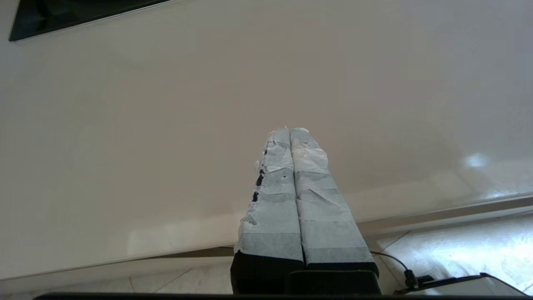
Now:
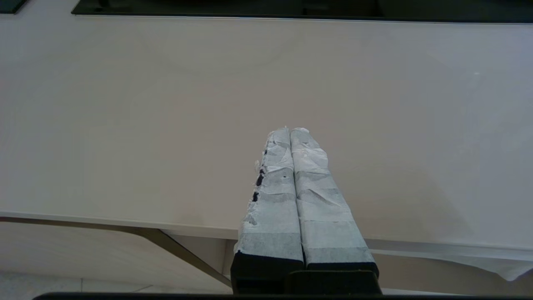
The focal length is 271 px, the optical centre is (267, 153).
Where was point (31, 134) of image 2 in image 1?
[16, 188]
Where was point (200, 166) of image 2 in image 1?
[192, 179]
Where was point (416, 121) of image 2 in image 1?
[408, 69]
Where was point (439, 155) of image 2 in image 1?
[440, 102]
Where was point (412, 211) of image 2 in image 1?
[421, 172]
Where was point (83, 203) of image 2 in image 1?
[90, 247]
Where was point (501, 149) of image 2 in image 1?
[508, 77]
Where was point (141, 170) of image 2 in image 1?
[135, 198]
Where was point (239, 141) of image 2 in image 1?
[225, 141]
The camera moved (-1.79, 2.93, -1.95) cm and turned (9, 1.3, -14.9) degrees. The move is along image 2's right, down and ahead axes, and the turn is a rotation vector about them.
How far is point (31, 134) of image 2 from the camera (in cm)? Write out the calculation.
Match in image 1: (16, 188)
Lens distortion: small
Without the rotation = (16, 188) rotated by (-9, -1.3, 14.9) degrees = (-5, 163)
Shift in x = -5 − 31 = -36 px
Pixels from centre = -5 − 267 = -272 px
Depth = (focal length × move right − pixels from centre × move ahead) / shift = (271 × (-1.79) − (-272) × (-1.95)) / (-36) = (-485.09 − 530.4) / (-36) = -1015.49 / (-36) = 28.2 cm
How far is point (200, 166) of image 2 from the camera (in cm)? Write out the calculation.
Match in image 1: (192, 179)
Lens distortion: small
Without the rotation = (192, 179) rotated by (-9, -1.3, 14.9) degrees = (174, 201)
Shift in y = 201 − 166 = 35 px
Pixels from centre = 201 − 153 = 48 px
Depth = (focal length × move down − pixels from centre × move ahead) / shift = (271 × 2.93 − 48 × (-1.95)) / 35 = (794.03 − (-93.6)) / 35 = 887.63 / 35 = 25.4 cm
